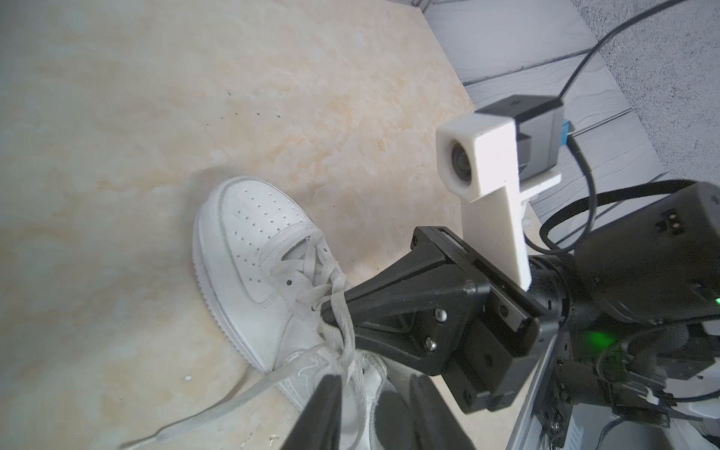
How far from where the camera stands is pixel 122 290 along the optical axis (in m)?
0.182

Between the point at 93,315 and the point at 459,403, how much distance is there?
24.3 cm

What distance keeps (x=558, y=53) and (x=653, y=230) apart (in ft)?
1.865

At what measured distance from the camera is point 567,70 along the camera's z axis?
0.507 metres

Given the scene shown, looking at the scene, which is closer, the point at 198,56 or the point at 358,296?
the point at 358,296

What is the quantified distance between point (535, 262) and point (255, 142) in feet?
0.914

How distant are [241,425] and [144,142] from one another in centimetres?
23.4

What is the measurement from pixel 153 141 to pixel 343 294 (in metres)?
0.220

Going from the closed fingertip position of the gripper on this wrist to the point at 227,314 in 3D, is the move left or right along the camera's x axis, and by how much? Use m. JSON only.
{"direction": "left", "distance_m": 0.103}

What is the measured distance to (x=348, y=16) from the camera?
43.0 cm

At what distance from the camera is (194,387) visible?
0.187 meters

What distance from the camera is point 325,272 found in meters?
0.181

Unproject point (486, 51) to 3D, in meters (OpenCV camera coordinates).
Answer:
(0.267, -0.396, 0.571)

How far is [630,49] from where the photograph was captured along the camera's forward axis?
0.454 m

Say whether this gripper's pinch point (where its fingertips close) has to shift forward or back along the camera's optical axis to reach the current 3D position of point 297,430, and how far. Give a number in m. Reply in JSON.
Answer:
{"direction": "back", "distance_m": 0.030}

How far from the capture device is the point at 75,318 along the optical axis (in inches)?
6.54

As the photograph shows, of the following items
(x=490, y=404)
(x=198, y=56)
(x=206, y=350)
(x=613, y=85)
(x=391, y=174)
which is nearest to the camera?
(x=490, y=404)

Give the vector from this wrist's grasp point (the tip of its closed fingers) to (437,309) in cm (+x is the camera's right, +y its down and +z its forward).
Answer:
(3.6, -1.5, 3.8)

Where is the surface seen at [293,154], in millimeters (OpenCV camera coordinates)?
(-87, -90, 291)

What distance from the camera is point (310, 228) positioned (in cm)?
20.2

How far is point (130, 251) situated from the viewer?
191mm

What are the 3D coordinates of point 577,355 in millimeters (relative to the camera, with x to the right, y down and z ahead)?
(158, 83, 190)

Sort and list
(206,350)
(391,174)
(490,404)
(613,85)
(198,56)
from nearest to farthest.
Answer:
(490,404) → (206,350) → (198,56) → (391,174) → (613,85)

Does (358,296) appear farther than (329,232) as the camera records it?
No

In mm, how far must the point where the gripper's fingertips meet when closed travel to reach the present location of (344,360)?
47

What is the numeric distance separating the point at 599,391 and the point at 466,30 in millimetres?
700

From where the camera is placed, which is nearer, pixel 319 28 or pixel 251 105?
pixel 251 105
